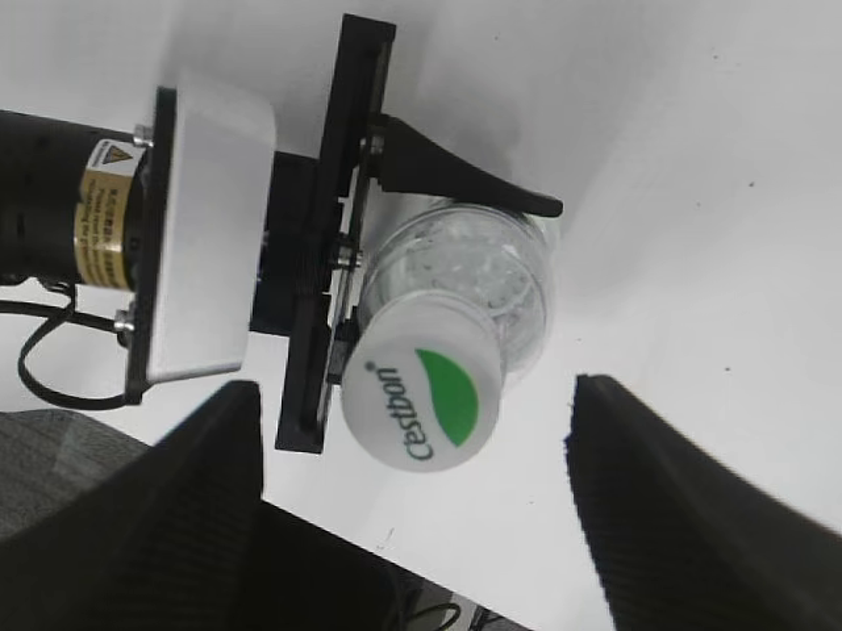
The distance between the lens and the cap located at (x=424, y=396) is 12.6 cm.
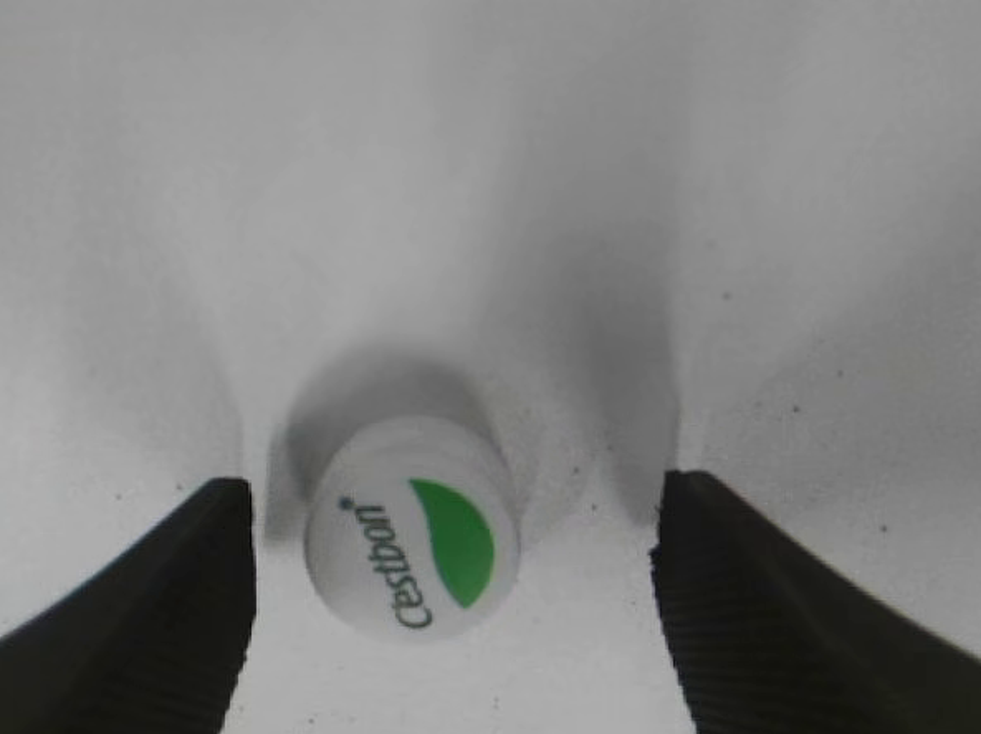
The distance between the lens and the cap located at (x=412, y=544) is 10.9 cm.
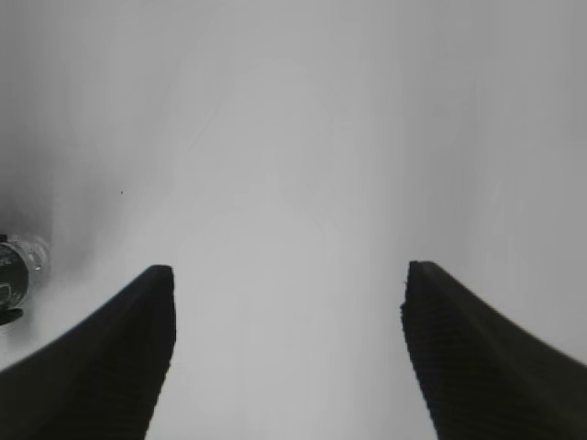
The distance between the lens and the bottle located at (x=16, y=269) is 35.9 cm.
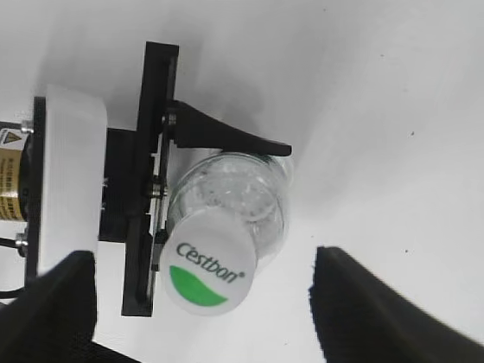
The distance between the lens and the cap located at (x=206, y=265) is 13.5 cm.
